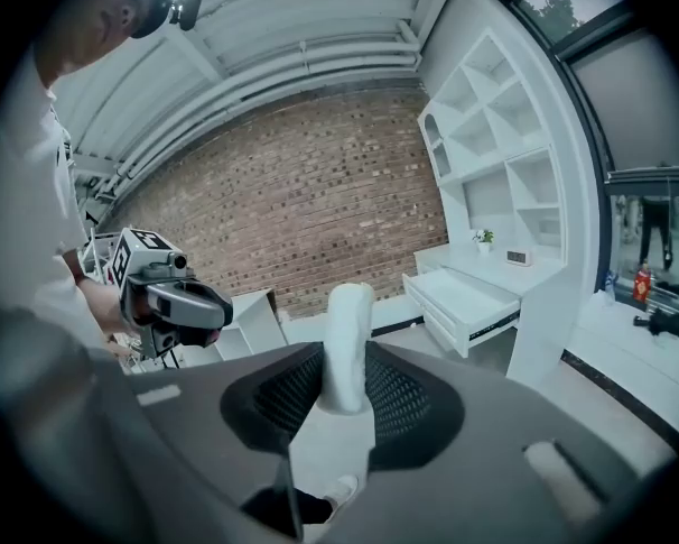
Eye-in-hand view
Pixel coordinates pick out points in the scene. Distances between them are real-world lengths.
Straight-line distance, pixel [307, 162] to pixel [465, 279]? 1.51 m
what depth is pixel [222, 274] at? 1.57 m
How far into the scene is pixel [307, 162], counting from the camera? 1.32 m
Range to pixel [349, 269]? 1.55 m
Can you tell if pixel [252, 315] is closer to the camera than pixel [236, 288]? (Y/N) Y
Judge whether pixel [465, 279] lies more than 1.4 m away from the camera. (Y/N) N
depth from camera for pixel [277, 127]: 1.23 m
